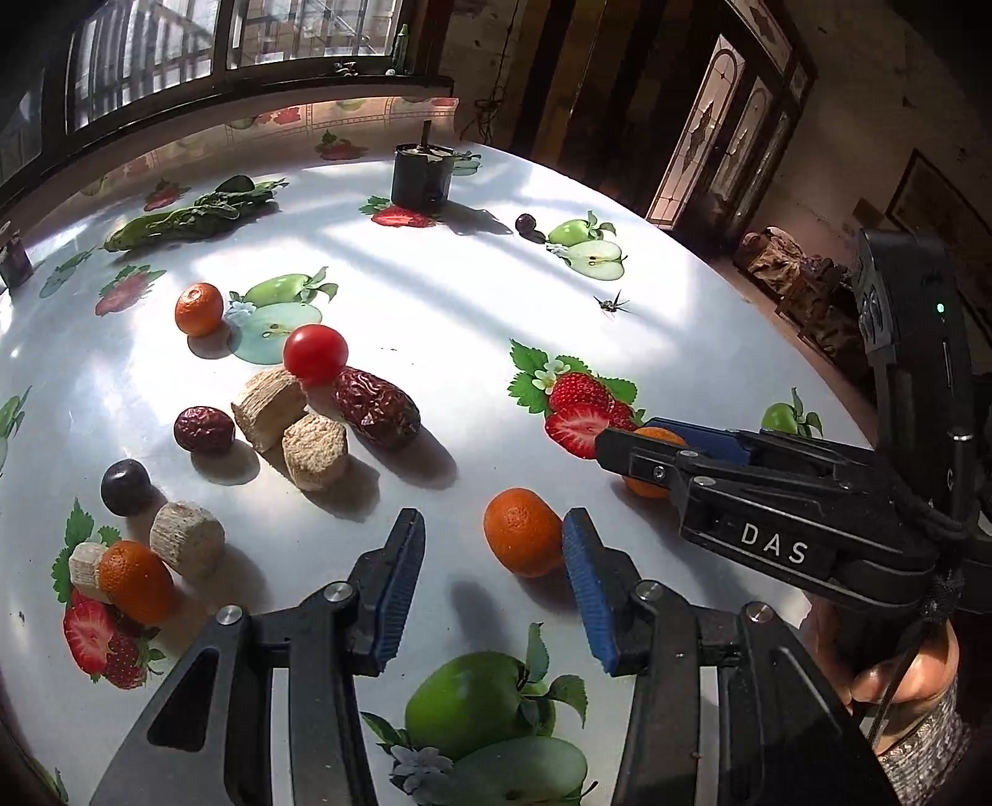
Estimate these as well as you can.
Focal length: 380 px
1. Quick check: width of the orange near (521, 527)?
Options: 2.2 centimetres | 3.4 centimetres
3.4 centimetres
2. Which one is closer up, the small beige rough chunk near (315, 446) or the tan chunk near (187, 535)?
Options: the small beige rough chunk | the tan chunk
the tan chunk
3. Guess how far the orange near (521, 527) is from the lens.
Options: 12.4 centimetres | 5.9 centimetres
12.4 centimetres
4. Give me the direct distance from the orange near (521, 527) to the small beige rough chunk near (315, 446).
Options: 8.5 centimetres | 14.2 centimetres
8.5 centimetres
